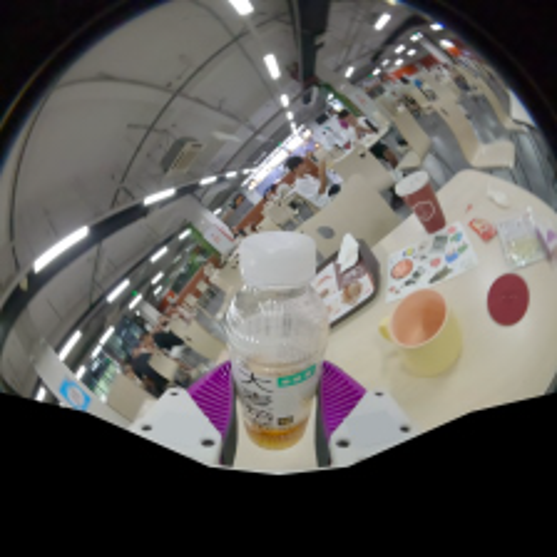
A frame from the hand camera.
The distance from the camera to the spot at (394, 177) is 1.53 m.
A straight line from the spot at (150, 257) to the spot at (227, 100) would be 5.47 m long.
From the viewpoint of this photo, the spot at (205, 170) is 5.94 m away.
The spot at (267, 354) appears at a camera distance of 0.09 m.
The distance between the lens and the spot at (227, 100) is 3.72 m.
